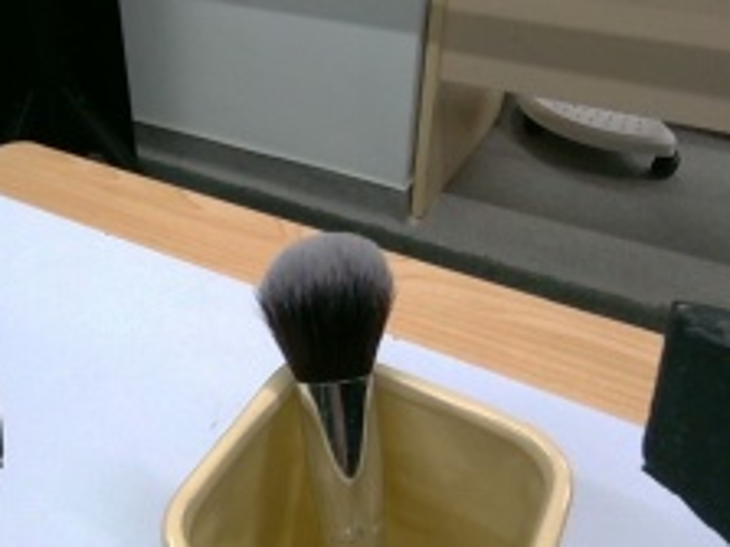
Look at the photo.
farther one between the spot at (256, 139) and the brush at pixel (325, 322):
The spot at (256, 139).
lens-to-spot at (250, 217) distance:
50 cm.
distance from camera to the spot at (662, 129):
176 cm.
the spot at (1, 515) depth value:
27 cm.
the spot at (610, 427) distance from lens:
34 cm.
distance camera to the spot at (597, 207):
170 cm.
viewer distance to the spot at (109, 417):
32 cm.
